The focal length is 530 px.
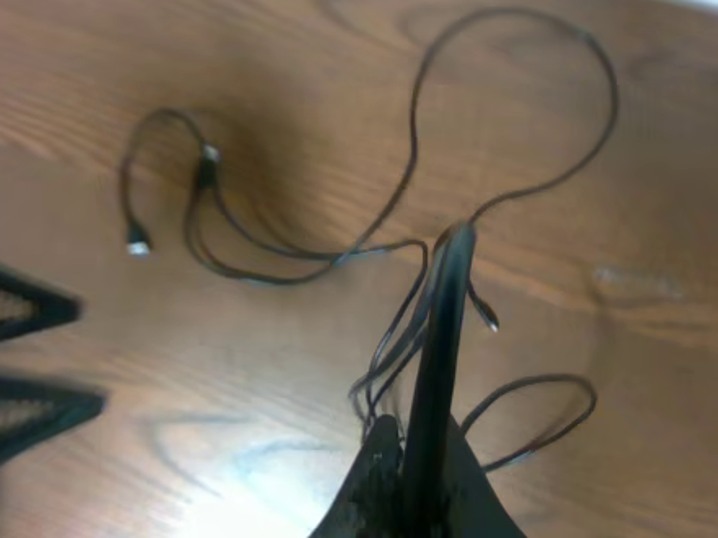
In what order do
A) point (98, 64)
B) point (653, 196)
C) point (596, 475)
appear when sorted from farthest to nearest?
point (98, 64), point (653, 196), point (596, 475)

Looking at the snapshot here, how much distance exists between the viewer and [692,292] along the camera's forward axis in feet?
1.535

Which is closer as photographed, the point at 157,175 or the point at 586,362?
the point at 586,362

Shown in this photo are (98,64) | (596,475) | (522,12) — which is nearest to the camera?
(596,475)

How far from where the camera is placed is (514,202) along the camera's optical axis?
50.4cm

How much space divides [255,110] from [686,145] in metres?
0.433

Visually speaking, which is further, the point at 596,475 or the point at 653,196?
the point at 653,196

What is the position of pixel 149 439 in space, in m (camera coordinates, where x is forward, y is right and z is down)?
(0.508, -0.194, 0.159)

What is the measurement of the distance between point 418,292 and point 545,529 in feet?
0.780

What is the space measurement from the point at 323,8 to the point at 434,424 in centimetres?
57.2

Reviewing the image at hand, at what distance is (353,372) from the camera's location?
1.623 ft

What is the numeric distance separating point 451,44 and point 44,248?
461 mm

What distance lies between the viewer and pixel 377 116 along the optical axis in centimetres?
53.7

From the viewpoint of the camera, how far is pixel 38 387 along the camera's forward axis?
25.7 centimetres

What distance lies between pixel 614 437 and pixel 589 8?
430 millimetres

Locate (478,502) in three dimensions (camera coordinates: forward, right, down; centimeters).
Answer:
(6.3, 1.5, 2.8)

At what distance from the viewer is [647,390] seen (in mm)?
458

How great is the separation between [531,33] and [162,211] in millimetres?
417

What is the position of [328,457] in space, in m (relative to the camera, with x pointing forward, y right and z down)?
(0.484, -0.026, 0.171)

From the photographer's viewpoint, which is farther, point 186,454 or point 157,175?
point 157,175

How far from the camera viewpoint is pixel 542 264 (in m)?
0.490

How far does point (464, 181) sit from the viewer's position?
1.686 ft

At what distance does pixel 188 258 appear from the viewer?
0.534 meters
